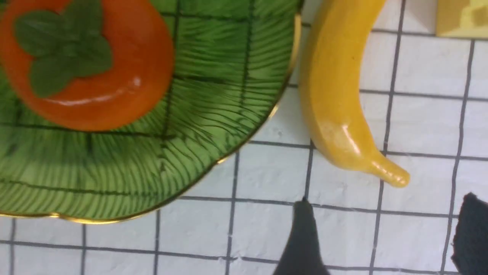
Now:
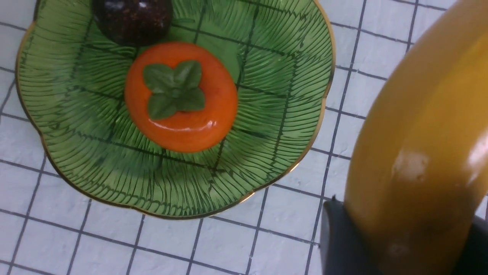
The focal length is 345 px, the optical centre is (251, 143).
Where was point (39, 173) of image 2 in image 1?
out of view
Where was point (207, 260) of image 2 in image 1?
[177, 248]
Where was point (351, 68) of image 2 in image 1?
out of view
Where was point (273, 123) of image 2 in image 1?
[233, 61]
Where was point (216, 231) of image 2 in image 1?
[180, 213]
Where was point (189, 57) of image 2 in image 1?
out of view
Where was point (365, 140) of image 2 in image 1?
moved
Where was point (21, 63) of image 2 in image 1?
out of view
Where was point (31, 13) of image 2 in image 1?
out of view
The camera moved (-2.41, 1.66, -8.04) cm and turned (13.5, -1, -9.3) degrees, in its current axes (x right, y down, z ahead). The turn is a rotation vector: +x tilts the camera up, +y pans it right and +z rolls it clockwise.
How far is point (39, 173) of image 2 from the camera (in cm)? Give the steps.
Match in image 1: out of view, so can't triangulate
Depth ≈ 30.5 cm
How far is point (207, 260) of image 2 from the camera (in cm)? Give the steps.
Match in image 1: (177, 248)
Lens distortion: small
With the camera's turn undone = (177, 248) rotated by (-13.5, 1, 9.3) degrees = (151, 330)
Disparity in y = 330 − 260 = 70 px
Pixels from centre = 330 − 143 = 187 px
Depth = (focal length × move down − pixels from centre × move ahead) / disparity = (345 × 1.66 − 187 × (-8.04)) / 70 = (572.7 − (-1503.48)) / 70 = 2076.18 / 70 = 29.7 cm
